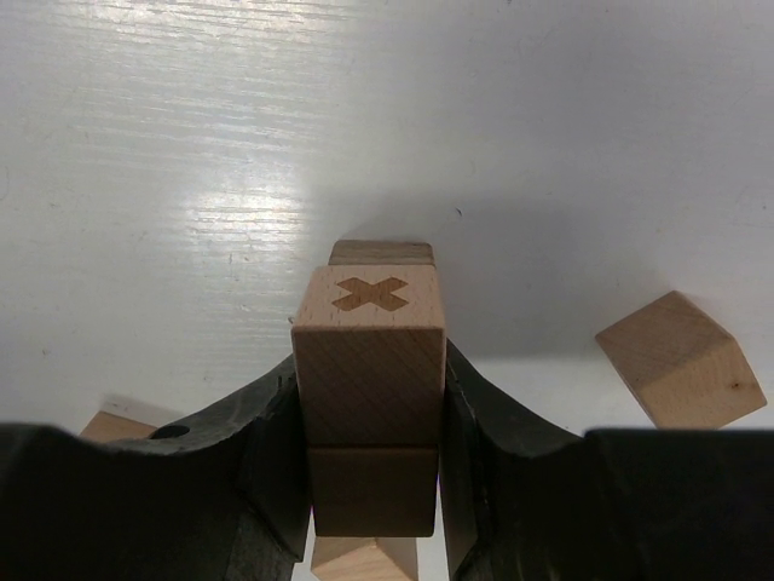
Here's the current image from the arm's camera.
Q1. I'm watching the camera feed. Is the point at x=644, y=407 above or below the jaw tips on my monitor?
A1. below

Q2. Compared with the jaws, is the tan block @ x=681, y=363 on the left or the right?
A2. right

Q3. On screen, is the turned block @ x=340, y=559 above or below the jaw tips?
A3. below

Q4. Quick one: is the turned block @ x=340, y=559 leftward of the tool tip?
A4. yes

